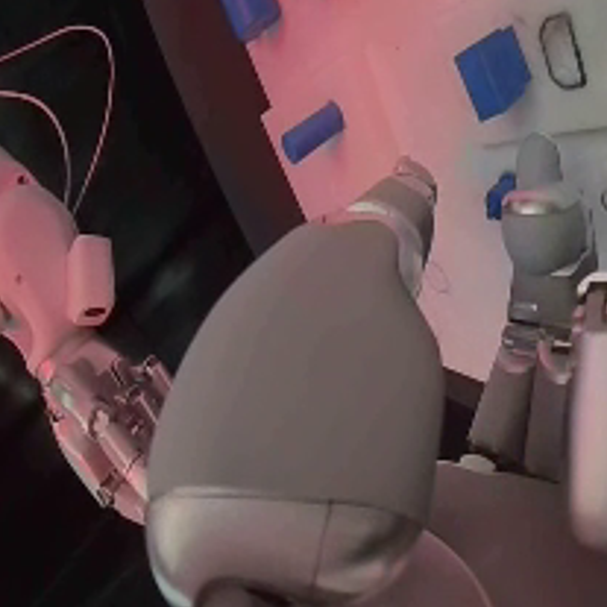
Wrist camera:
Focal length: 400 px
distance from camera to the spot at 215,280 = 122 centimetres
the spot at 329,65 to the spot at 174,7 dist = 32 centimetres
the spot at 174,7 depth value = 43 centimetres
the spot at 306,10 vs the spot at 165,312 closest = the spot at 306,10
sensor-to-spot at 285,74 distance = 28 centimetres
true distance the spot at 285,74 to the spot at 306,10 = 6 centimetres
